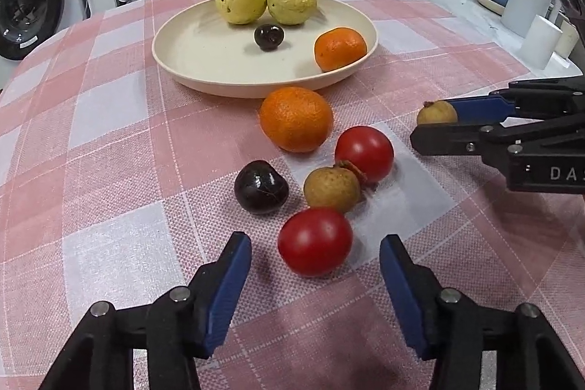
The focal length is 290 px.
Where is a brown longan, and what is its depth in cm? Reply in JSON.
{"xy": [332, 189], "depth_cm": 12.8}
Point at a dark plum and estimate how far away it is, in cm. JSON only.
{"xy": [260, 186], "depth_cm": 12.8}
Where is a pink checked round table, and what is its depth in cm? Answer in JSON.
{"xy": [89, 151], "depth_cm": 15.3}
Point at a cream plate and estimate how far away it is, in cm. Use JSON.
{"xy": [193, 58], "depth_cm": 22.0}
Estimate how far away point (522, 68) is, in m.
0.301
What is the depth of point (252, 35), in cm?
25.2
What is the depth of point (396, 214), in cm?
14.7
